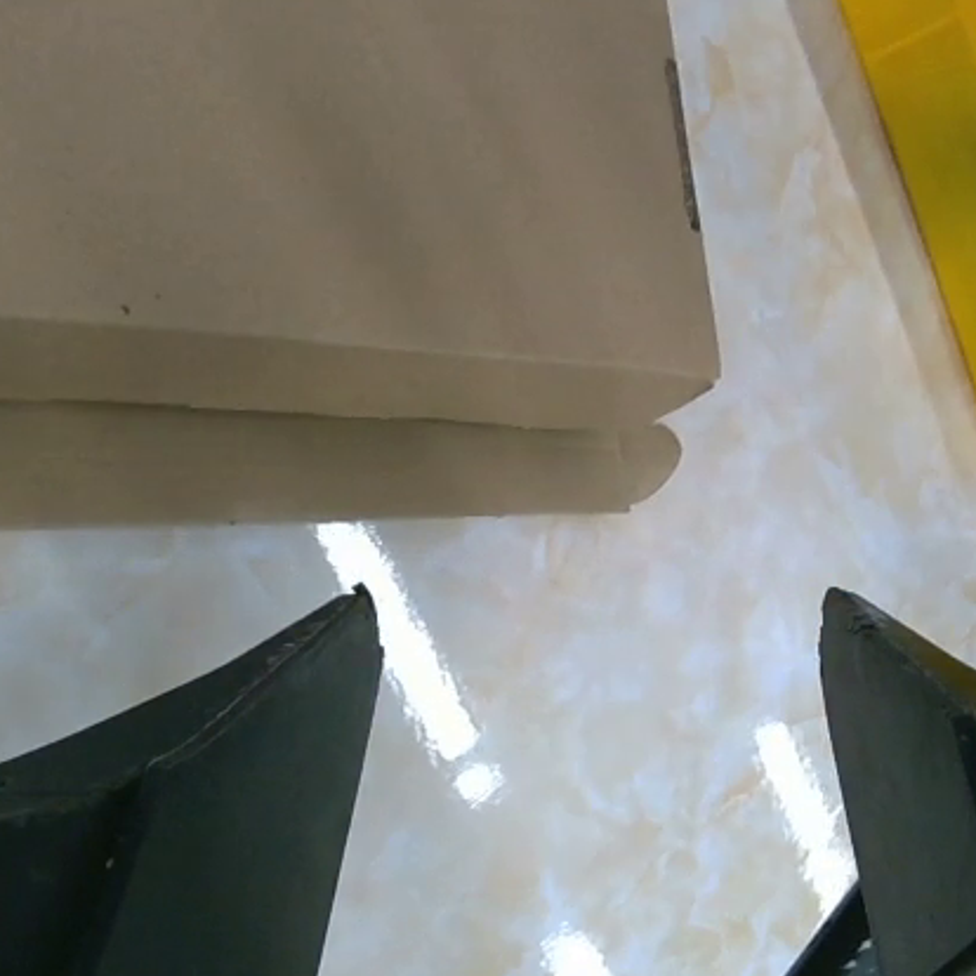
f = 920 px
If each half of the frame held a separate inventory, which half's inventory, left or right, would be missing the yellow tray located at (925, 8)?
(A) right
(B) left
Answer: B
If the image were rotated by two quarter turns, would the cardboard located at (324, 173) sit on the right or left?
(A) right
(B) left
Answer: A
